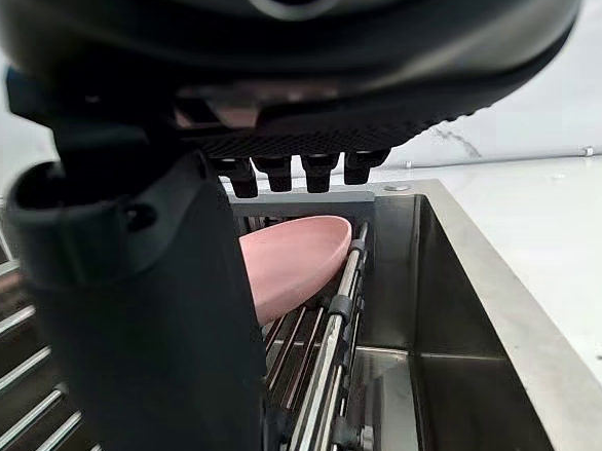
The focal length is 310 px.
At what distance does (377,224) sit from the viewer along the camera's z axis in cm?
32.9

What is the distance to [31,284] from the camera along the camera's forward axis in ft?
0.155

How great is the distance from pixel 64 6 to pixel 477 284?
0.575ft

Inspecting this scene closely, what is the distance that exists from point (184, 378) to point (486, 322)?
0.422 ft

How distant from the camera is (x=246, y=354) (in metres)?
0.072

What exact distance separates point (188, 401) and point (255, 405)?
0.95 inches

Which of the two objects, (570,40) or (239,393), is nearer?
(239,393)

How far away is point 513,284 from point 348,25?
0.158m

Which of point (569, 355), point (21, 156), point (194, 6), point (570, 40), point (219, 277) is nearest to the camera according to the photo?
point (194, 6)

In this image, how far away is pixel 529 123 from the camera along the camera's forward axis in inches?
15.77

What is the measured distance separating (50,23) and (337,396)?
0.500 feet

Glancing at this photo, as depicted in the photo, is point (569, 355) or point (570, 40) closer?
point (569, 355)

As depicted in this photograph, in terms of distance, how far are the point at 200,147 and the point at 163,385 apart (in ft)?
0.149

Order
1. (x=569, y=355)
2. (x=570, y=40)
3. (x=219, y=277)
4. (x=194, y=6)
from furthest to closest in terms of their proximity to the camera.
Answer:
(x=570, y=40) → (x=569, y=355) → (x=219, y=277) → (x=194, y=6)

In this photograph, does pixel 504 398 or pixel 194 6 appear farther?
pixel 504 398

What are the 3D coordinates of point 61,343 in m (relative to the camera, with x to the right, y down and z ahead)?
(-0.039, 0.019, 0.050)

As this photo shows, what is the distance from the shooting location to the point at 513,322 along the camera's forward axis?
126mm

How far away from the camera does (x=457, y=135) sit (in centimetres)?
42.7

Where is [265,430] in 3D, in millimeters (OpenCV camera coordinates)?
(-10, 58, 87)

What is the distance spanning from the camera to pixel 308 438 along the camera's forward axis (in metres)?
0.119

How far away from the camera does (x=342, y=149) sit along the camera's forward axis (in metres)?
0.076

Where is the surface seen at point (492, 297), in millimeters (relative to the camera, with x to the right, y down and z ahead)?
(90, 34, 143)

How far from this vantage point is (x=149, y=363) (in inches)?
2.07
